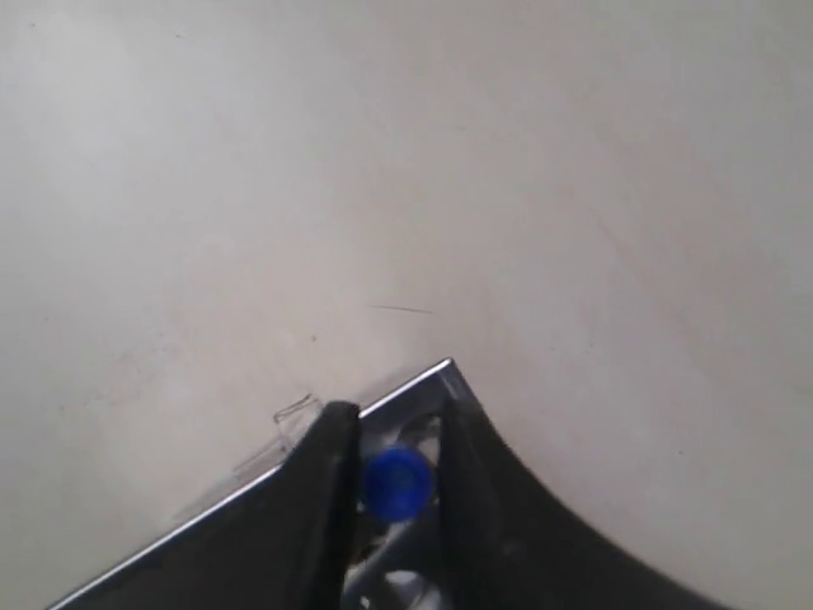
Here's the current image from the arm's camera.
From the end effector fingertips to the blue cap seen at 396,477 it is 0.006 m.
